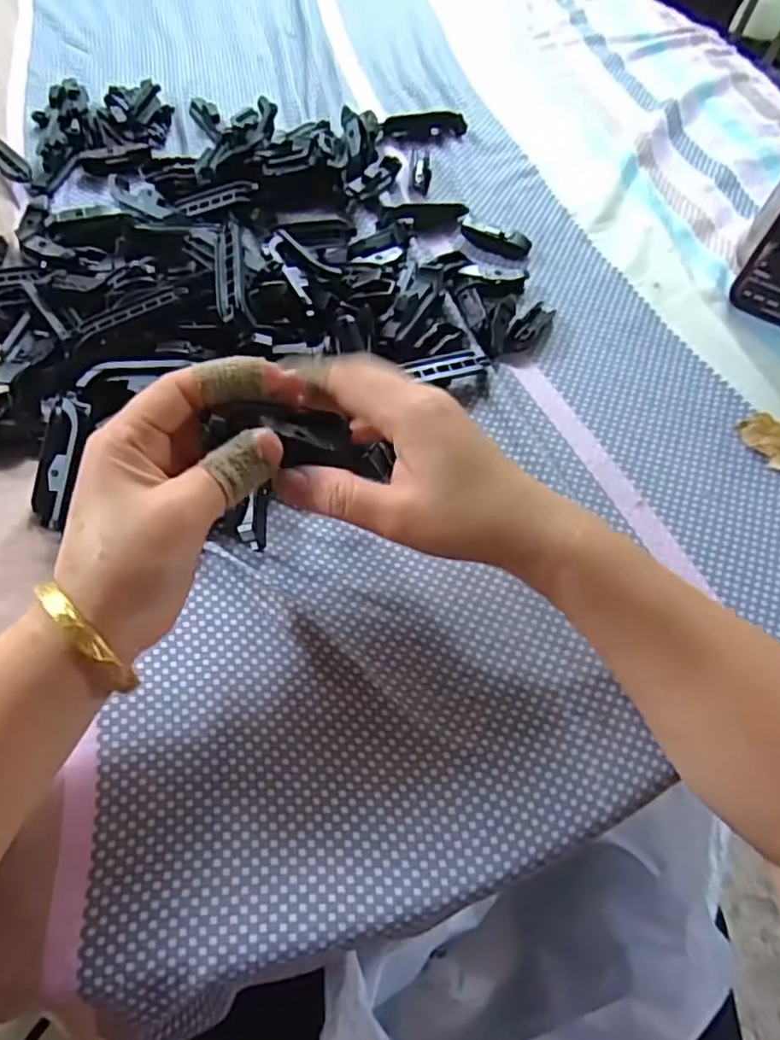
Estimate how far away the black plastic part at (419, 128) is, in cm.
56.3
